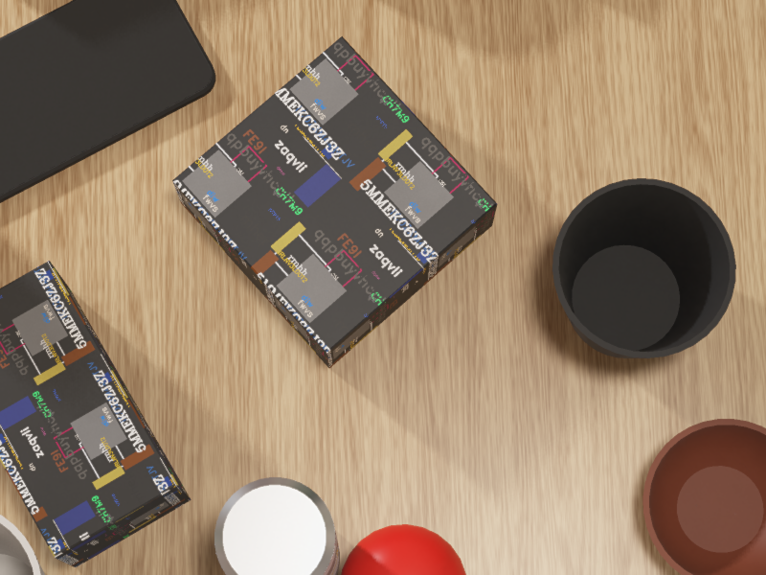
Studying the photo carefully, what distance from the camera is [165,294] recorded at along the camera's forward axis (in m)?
1.084

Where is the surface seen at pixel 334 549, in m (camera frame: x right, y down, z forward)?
(-0.021, 0.116, 0.939)

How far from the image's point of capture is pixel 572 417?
1.073 meters

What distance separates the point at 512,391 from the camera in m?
1.075

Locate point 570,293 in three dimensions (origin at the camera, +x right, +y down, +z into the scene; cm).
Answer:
(9.4, 0.3, 107.0)

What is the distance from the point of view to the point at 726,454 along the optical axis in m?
1.062

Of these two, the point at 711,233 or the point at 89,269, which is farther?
the point at 89,269

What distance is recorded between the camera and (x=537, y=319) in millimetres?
1083

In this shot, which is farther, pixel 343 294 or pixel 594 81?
pixel 594 81

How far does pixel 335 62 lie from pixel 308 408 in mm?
174

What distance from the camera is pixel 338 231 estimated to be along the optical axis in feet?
3.413

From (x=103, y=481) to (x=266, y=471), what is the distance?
0.103 m

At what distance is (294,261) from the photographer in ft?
3.403

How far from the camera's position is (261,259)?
3.404ft

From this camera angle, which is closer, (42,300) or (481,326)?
(42,300)

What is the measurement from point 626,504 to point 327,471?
5.93 inches

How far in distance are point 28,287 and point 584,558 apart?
1.001 feet
